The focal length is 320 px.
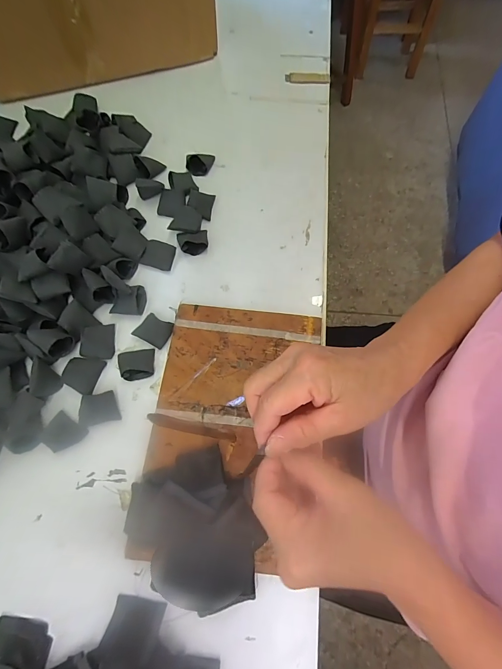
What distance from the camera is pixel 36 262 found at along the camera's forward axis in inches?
14.25

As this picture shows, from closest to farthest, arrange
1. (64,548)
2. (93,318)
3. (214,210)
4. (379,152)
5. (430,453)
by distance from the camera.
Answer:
(430,453) → (64,548) → (93,318) → (214,210) → (379,152)

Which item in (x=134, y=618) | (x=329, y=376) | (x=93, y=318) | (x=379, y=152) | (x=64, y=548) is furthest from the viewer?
(x=379, y=152)

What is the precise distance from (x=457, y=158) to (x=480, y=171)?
0.228 m

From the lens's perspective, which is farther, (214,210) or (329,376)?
(214,210)

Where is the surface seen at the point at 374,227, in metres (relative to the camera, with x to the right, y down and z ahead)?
(0.528, -0.453, 1.332)

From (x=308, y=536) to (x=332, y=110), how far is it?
174.7 cm

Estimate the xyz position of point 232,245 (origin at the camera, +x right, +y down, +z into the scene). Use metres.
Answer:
(-0.024, -0.122, 0.446)

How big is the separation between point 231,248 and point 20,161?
0.935ft

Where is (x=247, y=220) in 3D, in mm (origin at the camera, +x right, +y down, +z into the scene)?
(-3, -162, 460)

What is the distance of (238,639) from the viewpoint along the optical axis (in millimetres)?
285

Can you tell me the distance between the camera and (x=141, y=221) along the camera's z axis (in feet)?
1.488

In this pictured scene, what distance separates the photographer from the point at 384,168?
4.776 feet

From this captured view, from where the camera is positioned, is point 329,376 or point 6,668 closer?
point 329,376

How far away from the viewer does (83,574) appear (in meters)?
0.315

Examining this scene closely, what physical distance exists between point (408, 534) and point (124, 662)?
0.277 meters

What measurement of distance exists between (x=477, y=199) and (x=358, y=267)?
48.8 cm

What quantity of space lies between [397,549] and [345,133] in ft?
5.478

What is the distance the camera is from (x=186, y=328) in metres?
0.389

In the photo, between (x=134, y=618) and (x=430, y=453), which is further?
(x=134, y=618)

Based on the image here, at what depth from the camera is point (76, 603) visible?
307 millimetres

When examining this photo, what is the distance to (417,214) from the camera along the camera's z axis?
133.5 cm

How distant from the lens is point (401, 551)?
0.549 feet
